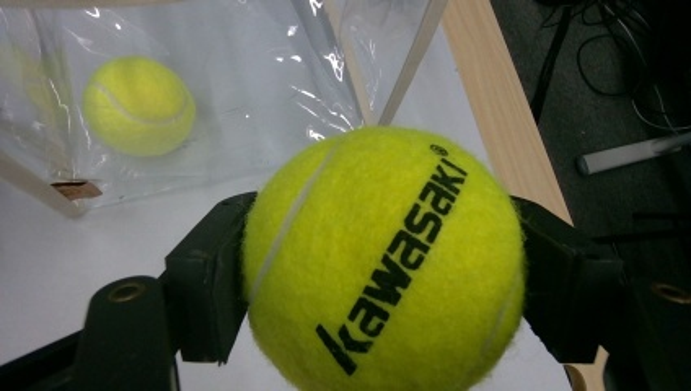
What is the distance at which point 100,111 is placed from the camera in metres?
0.22

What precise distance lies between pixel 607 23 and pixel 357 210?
72.18 inches

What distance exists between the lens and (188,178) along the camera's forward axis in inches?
10.94

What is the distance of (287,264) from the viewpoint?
0.07 metres

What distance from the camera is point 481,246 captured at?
0.07 m

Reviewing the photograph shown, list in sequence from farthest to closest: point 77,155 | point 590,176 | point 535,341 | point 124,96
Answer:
point 590,176 → point 535,341 → point 77,155 → point 124,96

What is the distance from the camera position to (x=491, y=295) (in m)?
0.06

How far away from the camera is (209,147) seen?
0.29 metres

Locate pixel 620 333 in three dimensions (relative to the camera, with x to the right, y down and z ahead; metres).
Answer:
(0.051, 0.026, 0.065)

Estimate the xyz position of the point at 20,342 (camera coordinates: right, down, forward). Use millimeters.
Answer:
(-211, 96, 230)

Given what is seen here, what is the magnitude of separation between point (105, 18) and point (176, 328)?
0.32 metres

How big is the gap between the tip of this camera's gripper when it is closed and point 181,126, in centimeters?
18.6

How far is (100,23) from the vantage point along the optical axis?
11.23 inches

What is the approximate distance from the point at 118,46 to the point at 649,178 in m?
1.68

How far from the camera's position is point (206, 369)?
255 millimetres

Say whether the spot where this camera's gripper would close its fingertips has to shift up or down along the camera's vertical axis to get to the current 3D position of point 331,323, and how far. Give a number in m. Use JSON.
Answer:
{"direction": "down", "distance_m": 0.017}

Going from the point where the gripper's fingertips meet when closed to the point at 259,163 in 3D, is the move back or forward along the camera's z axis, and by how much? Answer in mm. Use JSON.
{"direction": "forward", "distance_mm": 183}

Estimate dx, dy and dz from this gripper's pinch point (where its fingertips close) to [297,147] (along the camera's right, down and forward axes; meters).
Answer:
(-0.050, -0.048, 0.195)

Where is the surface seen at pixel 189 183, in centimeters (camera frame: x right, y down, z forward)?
(-12.2, -0.9, 27.7)

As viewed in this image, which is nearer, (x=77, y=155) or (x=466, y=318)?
(x=466, y=318)

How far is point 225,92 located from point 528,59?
1.31 meters

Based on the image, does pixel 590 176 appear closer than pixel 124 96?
No

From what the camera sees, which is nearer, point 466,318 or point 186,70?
point 466,318

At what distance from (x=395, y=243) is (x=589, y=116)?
5.092ft

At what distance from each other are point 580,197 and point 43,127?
140.6cm

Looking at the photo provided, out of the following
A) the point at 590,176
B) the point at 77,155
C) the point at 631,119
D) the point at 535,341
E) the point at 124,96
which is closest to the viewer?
the point at 124,96

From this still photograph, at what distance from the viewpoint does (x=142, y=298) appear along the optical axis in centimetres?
6.2
